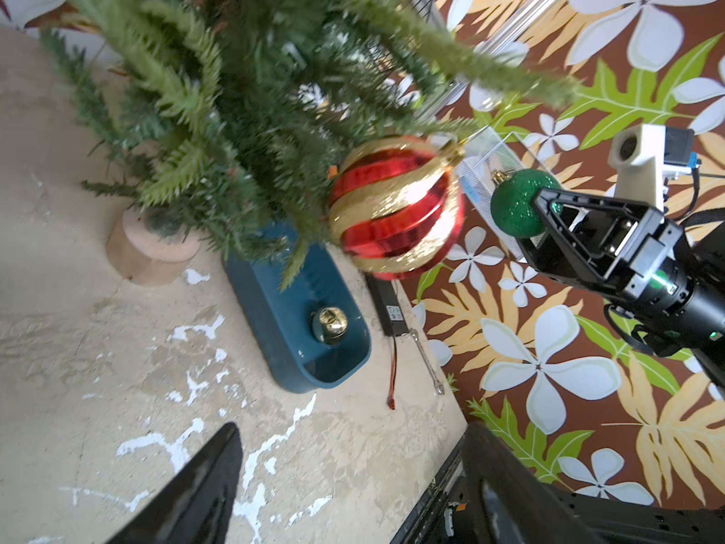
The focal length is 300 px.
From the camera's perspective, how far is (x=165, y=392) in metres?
0.292

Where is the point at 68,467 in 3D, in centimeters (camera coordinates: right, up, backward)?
(-22.0, -13.7, -22.2)

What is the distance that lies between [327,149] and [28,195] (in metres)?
0.318

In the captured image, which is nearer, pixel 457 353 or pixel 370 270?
pixel 370 270

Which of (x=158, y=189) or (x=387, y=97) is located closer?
(x=158, y=189)

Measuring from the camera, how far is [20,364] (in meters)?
0.228

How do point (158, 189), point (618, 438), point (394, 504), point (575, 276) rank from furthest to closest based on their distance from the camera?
point (618, 438), point (394, 504), point (575, 276), point (158, 189)

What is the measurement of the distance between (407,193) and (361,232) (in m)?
0.029

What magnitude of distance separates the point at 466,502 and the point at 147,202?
1.991 feet

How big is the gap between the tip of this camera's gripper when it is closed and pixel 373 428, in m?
0.427

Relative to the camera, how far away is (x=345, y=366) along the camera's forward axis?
0.451 meters

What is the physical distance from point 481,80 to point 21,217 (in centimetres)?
39.3

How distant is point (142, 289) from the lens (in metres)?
0.321

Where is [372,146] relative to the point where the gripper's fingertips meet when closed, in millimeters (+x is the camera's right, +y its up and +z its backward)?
(8, 109, -59)

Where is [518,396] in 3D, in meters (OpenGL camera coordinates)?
(0.363, -0.272, -0.725)

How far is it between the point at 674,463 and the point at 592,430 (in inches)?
4.79

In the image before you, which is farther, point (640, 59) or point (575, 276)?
point (640, 59)

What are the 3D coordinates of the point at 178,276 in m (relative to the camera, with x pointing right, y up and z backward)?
(-0.221, -0.005, -0.358)

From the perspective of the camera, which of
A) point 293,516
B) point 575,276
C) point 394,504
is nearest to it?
point 575,276

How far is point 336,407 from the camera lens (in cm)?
44.6

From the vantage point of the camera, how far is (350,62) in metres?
0.175

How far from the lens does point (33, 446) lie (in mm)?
215

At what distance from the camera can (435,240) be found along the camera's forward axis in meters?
0.153

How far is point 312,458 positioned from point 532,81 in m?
0.406

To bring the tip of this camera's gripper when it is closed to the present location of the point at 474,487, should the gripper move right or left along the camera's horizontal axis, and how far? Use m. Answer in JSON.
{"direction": "right", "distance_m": 0.035}

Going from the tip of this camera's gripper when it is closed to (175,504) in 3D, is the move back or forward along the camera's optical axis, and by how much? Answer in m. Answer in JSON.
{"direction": "back", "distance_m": 0.033}

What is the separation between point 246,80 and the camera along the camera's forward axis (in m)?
0.180
